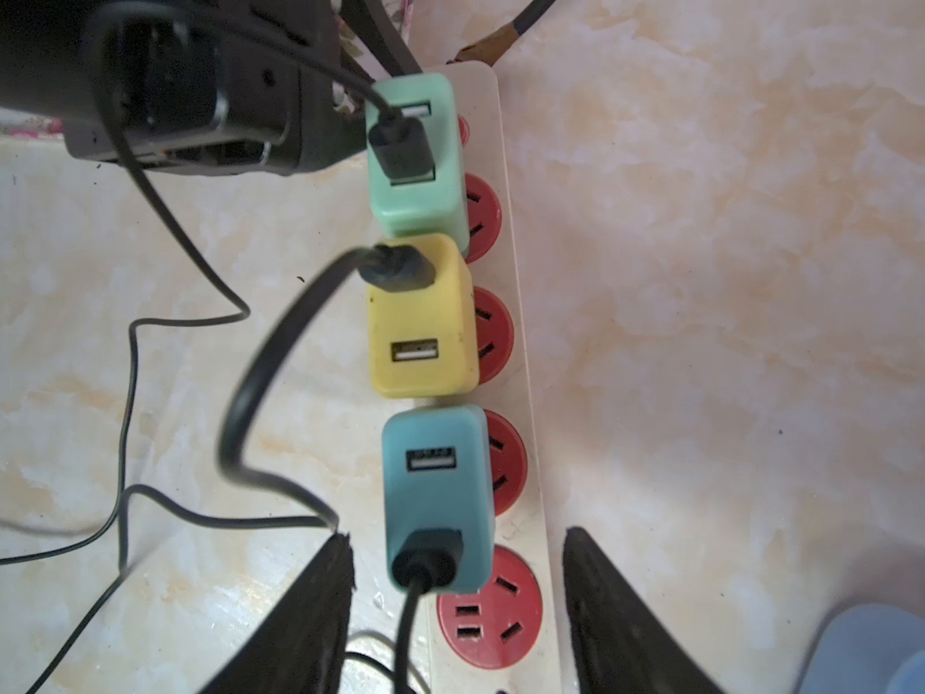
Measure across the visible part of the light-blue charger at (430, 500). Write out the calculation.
Actual size ≈ 2.7 cm
Endpoints: (384, 503), (492, 497)
Size in the image = √((492 − 384)² + (503 − 497)²) = 108 px
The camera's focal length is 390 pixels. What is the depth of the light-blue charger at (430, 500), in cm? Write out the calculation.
Distance from the camera = focal length × actual size ÷ size in the image = 390 × 2.7 ÷ 108 = 9.8 cm
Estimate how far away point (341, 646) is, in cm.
8.7
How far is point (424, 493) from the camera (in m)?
0.10
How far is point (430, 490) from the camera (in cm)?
9.7
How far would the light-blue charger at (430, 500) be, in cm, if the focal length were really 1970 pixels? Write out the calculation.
Distance from the camera = focal length × actual size ÷ size in the image = 1970 × 2.7 ÷ 108 = 49.2 cm
